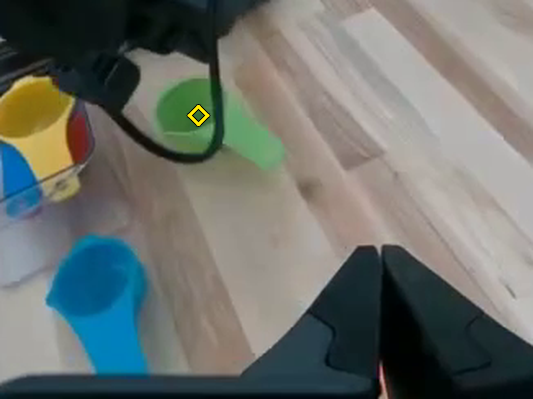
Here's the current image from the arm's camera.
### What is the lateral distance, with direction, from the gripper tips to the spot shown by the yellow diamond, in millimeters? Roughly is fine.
left: 135

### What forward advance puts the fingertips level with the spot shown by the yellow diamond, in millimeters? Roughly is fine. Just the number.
395

